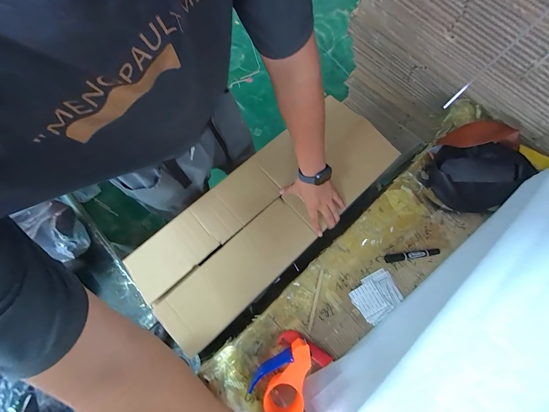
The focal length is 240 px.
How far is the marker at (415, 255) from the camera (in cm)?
63.2
